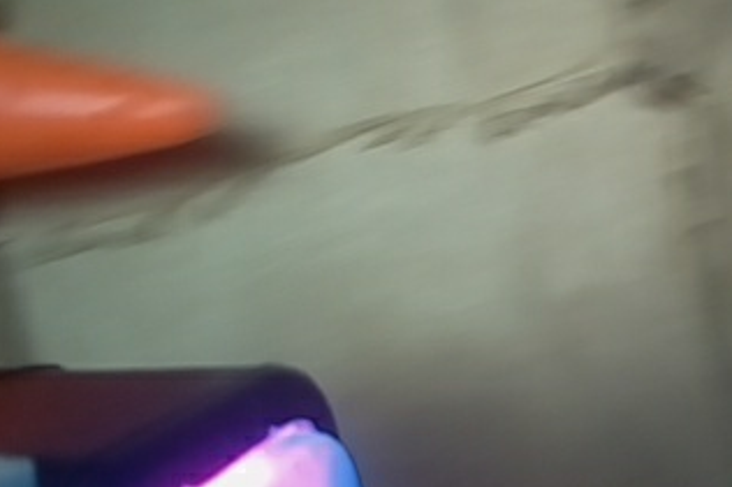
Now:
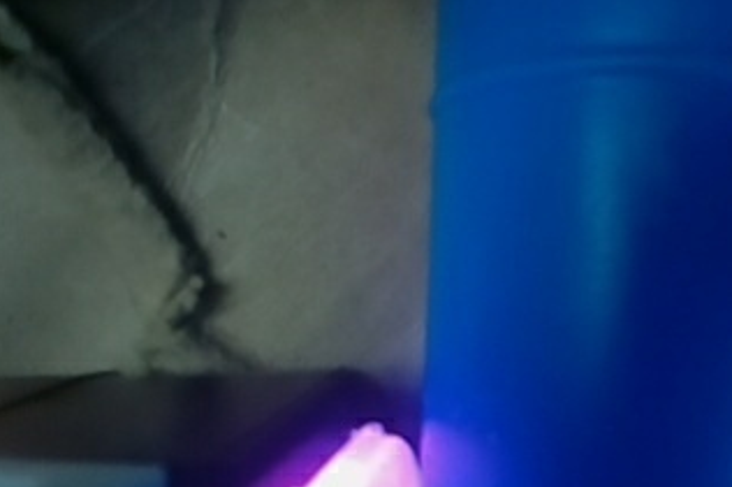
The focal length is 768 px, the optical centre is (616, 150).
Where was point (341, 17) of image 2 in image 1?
out of view
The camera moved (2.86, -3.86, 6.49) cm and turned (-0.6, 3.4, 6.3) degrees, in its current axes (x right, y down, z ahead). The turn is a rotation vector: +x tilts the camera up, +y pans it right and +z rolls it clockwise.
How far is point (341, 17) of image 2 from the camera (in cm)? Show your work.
In image 1: out of view, so can't triangulate
Depth by eye ≈ 7.2 cm
